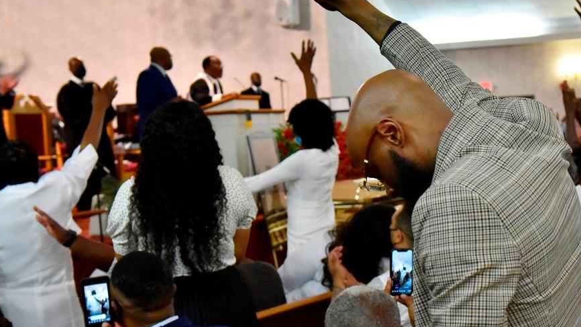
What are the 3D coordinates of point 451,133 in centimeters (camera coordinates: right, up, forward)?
(25, 5, 109)

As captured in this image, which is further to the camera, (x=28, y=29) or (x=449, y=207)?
(x=28, y=29)

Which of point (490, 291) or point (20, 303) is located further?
point (20, 303)

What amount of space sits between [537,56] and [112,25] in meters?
7.63

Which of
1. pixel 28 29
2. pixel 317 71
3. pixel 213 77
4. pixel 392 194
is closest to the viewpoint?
pixel 392 194

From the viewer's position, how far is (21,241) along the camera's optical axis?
285cm

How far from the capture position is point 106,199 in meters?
5.08

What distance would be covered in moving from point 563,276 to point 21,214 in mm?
2296

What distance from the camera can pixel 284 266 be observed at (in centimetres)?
337

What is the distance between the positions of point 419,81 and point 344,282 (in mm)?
1640

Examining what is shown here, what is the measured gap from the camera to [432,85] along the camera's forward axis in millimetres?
1278

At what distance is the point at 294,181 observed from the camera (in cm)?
391

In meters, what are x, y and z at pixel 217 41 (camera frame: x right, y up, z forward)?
(-1.19, 1.97, 11.45)

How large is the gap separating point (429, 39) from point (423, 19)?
1.23 feet

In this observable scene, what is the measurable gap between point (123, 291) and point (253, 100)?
173 inches

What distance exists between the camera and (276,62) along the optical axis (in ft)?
35.9

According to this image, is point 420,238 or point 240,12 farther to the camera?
point 240,12

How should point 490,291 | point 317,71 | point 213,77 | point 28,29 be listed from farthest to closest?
point 28,29, point 317,71, point 213,77, point 490,291

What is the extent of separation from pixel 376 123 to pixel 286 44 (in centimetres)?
996

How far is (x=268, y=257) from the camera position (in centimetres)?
514

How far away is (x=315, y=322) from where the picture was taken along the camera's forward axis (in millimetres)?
2751

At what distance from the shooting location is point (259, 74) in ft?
36.3

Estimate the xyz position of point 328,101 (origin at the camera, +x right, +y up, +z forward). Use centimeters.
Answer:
(50, 83, 938)
